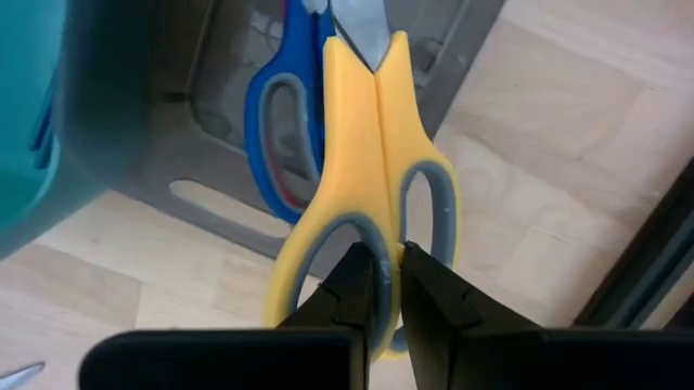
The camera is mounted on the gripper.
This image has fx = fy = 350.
<question>Along the viewing direction, how far away is point (84, 268)?</question>
<answer>24.2 cm</answer>
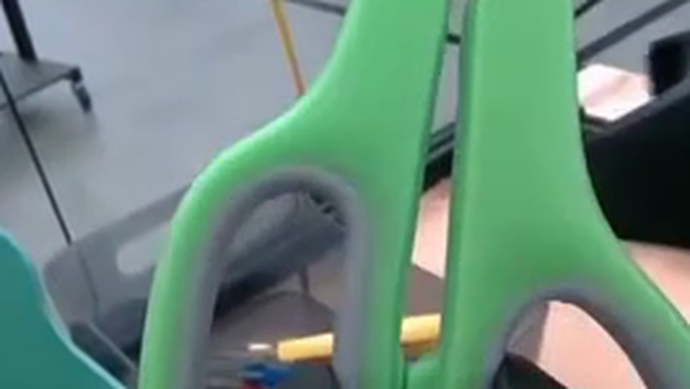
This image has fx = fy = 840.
<question>Along the viewing direction, how far away is point (50, 162)?</question>
<answer>265.8 cm</answer>
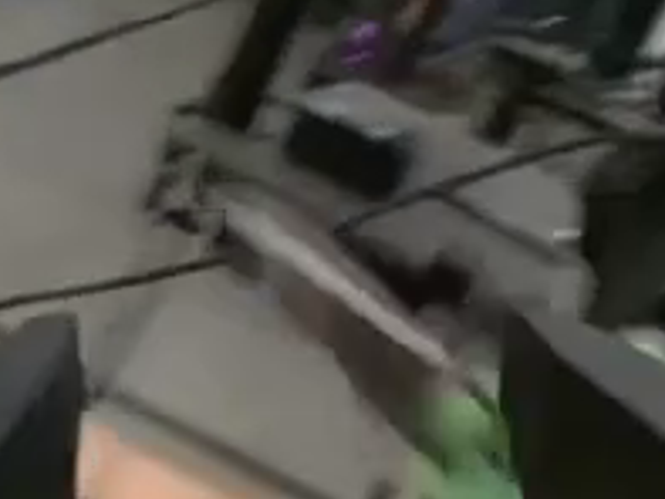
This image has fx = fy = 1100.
<question>Along the viewing direction, how far away is point (416, 59)?</question>
<answer>84.7 cm</answer>
